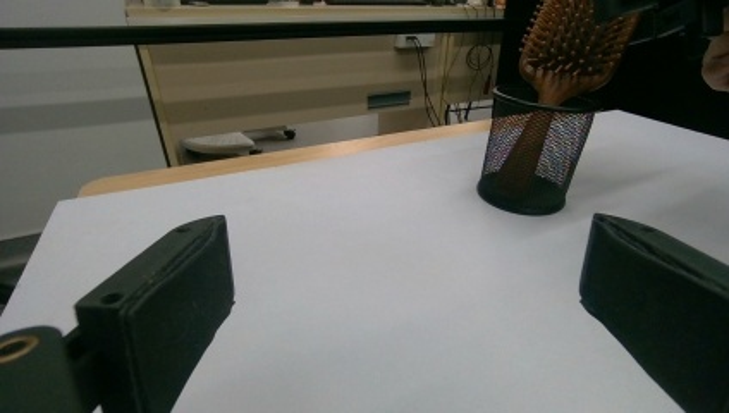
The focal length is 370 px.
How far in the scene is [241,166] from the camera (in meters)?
0.479

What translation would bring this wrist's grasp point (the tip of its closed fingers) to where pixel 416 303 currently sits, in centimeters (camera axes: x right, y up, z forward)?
(2.4, -5.5, 12.5)

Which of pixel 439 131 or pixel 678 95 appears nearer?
pixel 439 131

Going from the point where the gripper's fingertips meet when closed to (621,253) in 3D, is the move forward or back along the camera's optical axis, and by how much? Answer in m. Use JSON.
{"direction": "back", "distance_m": 0.034}

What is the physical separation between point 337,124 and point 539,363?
2307 mm

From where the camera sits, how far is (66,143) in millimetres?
1114

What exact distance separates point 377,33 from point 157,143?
0.808 meters

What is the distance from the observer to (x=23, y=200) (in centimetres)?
113.0

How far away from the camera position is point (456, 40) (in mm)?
1569

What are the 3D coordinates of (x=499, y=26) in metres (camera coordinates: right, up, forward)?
(0.486, 0.651, 1.342)

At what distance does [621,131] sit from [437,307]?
47.7 cm

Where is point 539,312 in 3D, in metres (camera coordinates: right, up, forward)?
(0.109, -0.066, 0.232)

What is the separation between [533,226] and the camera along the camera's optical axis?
319mm

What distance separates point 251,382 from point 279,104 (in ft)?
4.448

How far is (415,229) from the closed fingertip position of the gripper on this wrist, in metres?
0.203

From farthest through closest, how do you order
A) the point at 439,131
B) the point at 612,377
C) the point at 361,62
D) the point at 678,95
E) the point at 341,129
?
the point at 341,129
the point at 361,62
the point at 678,95
the point at 439,131
the point at 612,377

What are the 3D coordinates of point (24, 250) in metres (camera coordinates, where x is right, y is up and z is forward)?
(-1.095, -0.141, 1.192)

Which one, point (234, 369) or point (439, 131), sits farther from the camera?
point (439, 131)

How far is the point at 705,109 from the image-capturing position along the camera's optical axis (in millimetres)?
833

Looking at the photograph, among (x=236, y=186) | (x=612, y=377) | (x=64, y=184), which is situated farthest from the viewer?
(x=64, y=184)

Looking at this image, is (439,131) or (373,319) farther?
(439,131)

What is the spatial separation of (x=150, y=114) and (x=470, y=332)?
4.221 feet

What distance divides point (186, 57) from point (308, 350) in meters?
1.275

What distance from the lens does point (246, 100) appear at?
4.484 feet

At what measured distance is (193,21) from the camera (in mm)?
1125

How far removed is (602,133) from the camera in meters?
0.534

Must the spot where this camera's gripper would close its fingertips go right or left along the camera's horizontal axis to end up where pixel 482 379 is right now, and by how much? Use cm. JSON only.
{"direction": "right", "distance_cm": 5.1}
